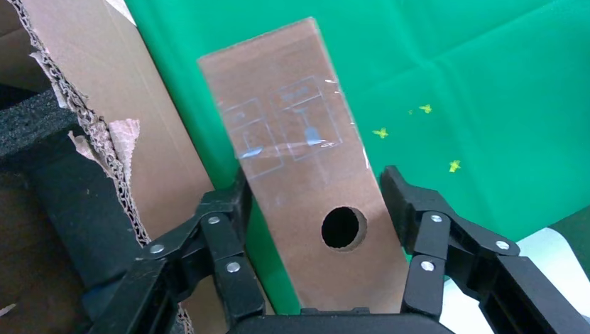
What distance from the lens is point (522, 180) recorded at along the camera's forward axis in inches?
16.01

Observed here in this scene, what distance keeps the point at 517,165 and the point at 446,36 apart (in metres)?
0.195

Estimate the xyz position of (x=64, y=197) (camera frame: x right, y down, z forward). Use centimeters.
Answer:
(-30.4, 4.0, 40.5)

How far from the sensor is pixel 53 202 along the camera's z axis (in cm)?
40.5

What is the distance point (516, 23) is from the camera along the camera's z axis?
38.5 cm

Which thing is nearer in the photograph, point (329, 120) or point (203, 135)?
point (329, 120)

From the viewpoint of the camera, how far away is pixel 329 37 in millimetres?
366

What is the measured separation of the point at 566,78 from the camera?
39.9cm

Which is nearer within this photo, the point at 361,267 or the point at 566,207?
the point at 361,267

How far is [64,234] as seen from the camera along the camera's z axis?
409 mm

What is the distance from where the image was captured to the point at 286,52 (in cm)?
13.9

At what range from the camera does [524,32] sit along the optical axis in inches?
15.23

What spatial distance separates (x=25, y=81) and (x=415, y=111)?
1.631ft

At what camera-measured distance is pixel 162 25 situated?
14.01 inches

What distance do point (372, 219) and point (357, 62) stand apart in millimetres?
278

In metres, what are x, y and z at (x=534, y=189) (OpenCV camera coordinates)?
(0.324, 0.030, 0.410)

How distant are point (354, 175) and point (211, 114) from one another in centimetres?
26.3

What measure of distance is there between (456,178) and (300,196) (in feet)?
1.081

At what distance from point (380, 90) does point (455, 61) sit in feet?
0.339

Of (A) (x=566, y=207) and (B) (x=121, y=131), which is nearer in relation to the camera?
(B) (x=121, y=131)

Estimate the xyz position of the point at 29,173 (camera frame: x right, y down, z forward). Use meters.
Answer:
(-0.345, 0.009, 0.400)
